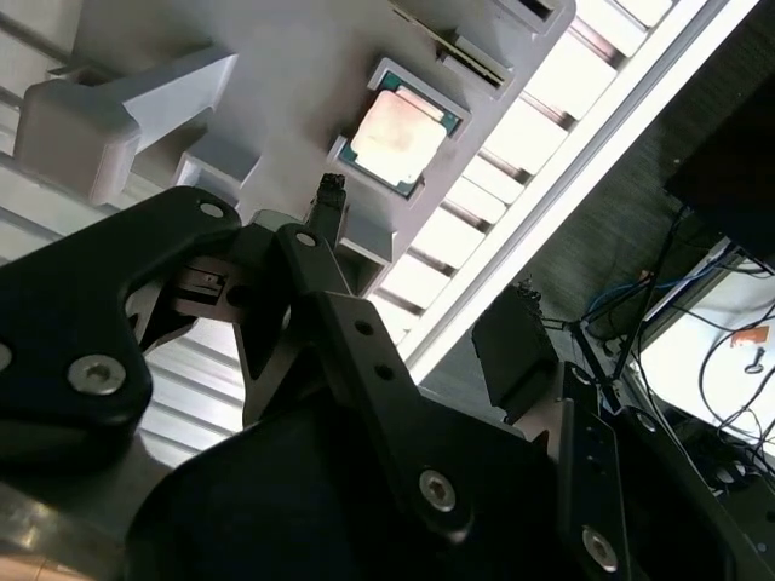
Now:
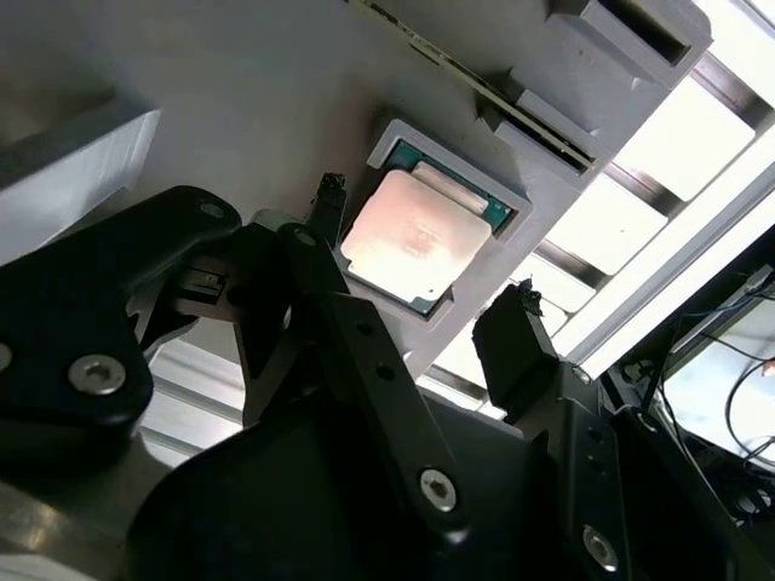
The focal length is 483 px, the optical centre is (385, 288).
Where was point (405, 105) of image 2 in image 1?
[391, 50]
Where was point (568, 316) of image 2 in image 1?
[507, 207]
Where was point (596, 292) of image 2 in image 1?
[525, 187]
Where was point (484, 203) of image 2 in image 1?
[441, 114]
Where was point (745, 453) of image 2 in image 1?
[718, 422]
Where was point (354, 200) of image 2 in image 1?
[359, 111]
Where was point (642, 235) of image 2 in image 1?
[552, 144]
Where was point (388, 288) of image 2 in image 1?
[380, 176]
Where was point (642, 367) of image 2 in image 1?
[622, 341]
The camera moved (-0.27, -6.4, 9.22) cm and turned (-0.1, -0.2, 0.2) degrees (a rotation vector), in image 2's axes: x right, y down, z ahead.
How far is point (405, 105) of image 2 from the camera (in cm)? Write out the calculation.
In image 1: (391, 50)
Lens distortion: small
With the camera's turn undone = (391, 50) rotated by (0.1, 0.2, -0.2) degrees = (392, 49)
Shift in y = 49 − 105 = -56 px
Pixels from centre = 49 − 288 = -239 px
Depth = (focal length × move down − pixels from centre × move ahead) / shift = (483 × (-6.4) − (-239) × 9.22) / (-56) = (-3091.2 − (-2203.58)) / (-56) = -887.62 / (-56) = 15.9 cm
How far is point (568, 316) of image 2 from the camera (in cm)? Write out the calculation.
In image 1: (507, 207)
Lens distortion: small
With the camera's turn undone = (507, 207) rotated by (0.1, 0.2, -0.2) degrees = (509, 206)
Shift in y = 206 − 316 = -110 px
Pixels from centre = 206 − 288 = -82 px
Depth = (focal length × move down − pixels from centre × move ahead) / shift = (483 × (-6.4) − (-82) × 9.22) / (-110) = (-3091.2 − (-756.04)) / (-110) = -2335.16 / (-110) = 21.2 cm
